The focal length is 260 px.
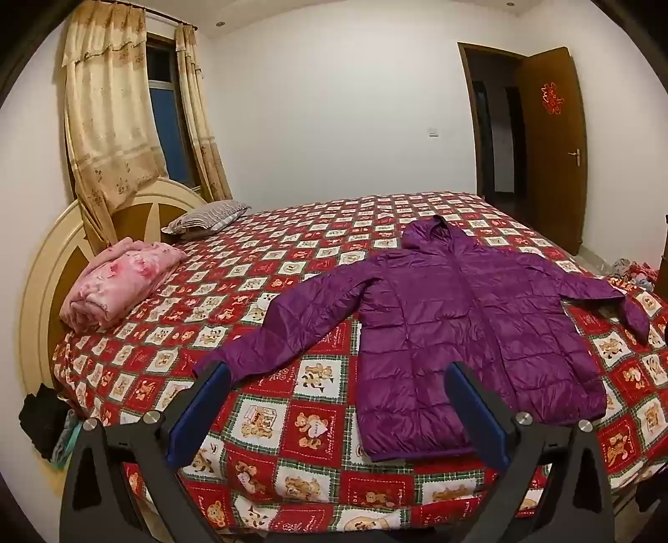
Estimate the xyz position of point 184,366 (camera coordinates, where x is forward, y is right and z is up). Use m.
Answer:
(0.437, -0.308, -0.158)

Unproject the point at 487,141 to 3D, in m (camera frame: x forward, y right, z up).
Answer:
(3.197, 2.481, 2.413)

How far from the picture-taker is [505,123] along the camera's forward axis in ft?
9.74

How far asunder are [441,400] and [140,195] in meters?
1.71

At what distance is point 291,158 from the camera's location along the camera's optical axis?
224.8 centimetres

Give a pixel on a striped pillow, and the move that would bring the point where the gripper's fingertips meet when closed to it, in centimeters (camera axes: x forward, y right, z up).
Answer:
(209, 217), offset (129.4, -79.3, 47.2)

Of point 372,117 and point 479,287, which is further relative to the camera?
point 372,117

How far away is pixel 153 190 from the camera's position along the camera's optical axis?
124.6 centimetres

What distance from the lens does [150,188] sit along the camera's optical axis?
121.8cm

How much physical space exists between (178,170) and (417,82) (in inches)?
88.88

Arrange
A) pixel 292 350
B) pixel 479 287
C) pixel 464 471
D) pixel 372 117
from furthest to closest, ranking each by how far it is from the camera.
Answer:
pixel 372 117 → pixel 479 287 → pixel 292 350 → pixel 464 471

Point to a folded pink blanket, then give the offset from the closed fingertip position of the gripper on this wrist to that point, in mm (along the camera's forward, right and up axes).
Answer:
(121, 284), offset (532, -747, 46)

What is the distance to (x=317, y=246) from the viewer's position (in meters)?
0.92

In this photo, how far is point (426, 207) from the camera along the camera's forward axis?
1198 millimetres

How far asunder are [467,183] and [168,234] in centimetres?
267.7

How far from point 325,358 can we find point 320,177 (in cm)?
224.5

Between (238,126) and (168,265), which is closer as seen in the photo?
(168,265)

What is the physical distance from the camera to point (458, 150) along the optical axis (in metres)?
2.07

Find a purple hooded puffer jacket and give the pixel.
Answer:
[467,318]

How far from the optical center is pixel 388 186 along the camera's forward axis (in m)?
2.33
